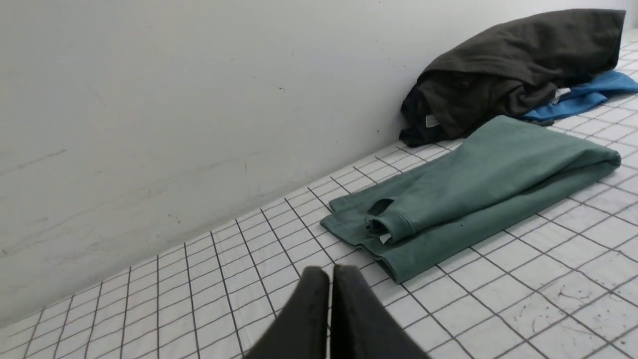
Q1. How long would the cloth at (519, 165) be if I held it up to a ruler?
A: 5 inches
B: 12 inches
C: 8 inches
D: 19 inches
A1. B

